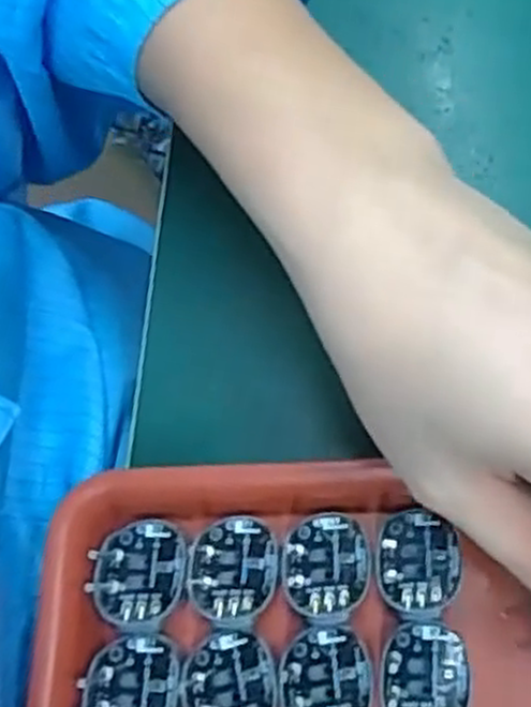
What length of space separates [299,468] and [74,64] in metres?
0.139

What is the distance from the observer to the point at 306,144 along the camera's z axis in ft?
0.662

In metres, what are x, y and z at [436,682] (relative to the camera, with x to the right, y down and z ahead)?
(0.048, 0.088, 0.236)

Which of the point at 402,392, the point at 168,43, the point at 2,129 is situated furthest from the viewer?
the point at 2,129

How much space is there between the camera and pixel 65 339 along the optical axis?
30.2 cm

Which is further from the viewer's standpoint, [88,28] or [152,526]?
[152,526]

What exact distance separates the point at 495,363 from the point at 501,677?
0.377ft

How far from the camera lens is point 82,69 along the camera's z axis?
0.252 m

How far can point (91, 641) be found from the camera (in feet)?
0.829

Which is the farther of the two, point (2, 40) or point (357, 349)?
point (2, 40)

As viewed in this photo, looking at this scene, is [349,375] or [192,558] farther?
[192,558]

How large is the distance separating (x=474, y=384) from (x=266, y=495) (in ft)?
0.327

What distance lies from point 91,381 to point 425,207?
14.8 cm

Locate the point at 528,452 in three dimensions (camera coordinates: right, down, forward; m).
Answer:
(0.053, 0.020, 0.163)

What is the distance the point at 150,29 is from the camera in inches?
8.59

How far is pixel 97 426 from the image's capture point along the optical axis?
284 millimetres

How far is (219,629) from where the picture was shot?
0.815 feet

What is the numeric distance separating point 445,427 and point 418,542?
0.254ft

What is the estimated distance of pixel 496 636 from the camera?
0.786ft

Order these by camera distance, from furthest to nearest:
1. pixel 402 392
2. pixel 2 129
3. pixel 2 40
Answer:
pixel 2 129
pixel 2 40
pixel 402 392

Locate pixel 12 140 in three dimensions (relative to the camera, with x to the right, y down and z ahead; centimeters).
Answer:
(-9.0, -7.9, 30.7)

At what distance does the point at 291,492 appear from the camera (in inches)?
9.89

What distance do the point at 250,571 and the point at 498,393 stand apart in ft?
0.369
